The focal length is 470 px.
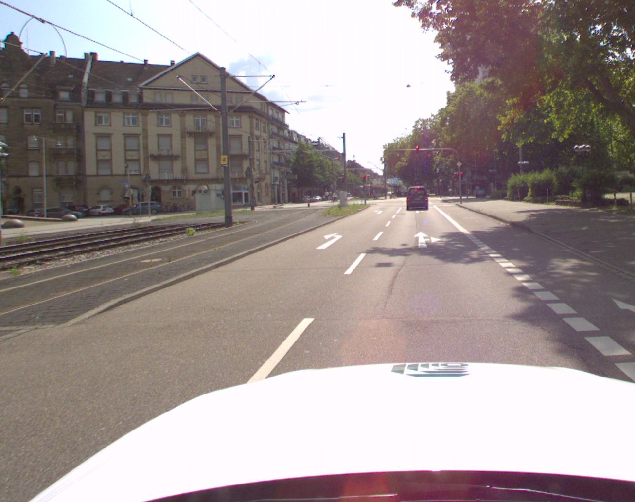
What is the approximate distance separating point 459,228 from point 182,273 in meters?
12.0

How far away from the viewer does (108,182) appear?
75.7 m

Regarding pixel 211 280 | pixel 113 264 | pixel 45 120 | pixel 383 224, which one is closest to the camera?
pixel 211 280

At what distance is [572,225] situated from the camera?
15.3 metres

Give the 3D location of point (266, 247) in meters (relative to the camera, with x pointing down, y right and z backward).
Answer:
(-0.13, -1.23, -13.64)

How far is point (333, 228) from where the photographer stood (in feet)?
66.2

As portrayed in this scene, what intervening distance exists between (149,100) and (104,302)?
75.4 m

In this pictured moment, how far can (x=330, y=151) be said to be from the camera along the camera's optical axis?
48240 millimetres

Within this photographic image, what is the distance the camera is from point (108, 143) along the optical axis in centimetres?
7519

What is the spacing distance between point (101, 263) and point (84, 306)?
19.0 feet

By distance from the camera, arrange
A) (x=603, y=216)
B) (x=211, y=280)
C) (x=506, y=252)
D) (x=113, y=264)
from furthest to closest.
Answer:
(x=603, y=216), (x=113, y=264), (x=506, y=252), (x=211, y=280)

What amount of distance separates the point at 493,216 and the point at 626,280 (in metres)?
17.6

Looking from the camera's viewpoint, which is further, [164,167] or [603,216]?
[164,167]

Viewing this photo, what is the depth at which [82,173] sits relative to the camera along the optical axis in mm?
74899

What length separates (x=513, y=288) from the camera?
6616 mm

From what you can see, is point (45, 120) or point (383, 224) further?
point (45, 120)

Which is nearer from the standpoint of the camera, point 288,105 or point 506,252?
point 506,252

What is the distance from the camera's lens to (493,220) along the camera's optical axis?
22.1m

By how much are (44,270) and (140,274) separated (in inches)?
181

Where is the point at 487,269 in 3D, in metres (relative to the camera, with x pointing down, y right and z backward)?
(0.37, 3.21, -8.51)

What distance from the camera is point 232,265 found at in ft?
34.8

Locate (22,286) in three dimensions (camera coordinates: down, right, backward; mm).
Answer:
(511, -4925, -9757)

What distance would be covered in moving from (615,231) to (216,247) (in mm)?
11475
